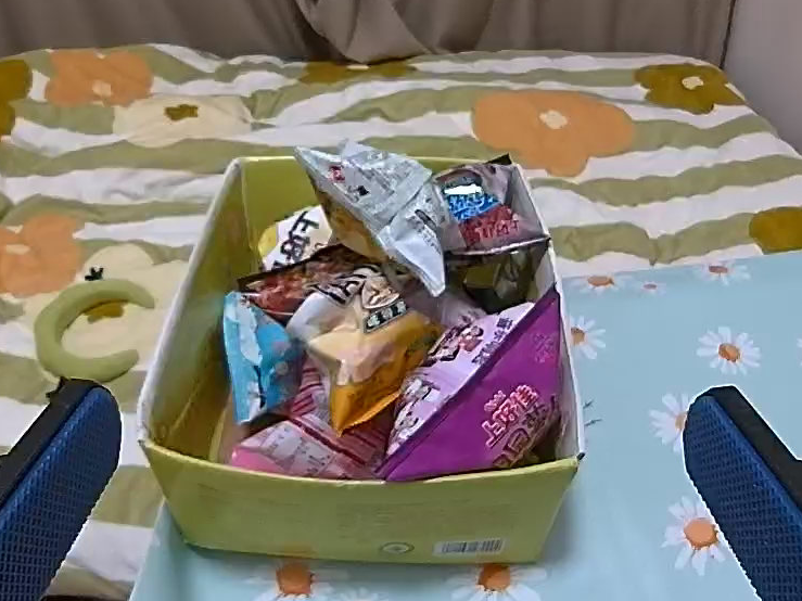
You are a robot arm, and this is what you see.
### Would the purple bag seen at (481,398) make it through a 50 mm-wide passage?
no

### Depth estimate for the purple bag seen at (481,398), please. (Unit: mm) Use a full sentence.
The purple bag seen at (481,398) appears at a camera distance of 356 mm.

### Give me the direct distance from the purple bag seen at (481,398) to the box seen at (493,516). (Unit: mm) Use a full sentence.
distance from the purple bag seen at (481,398) to the box seen at (493,516) is roughly 81 mm

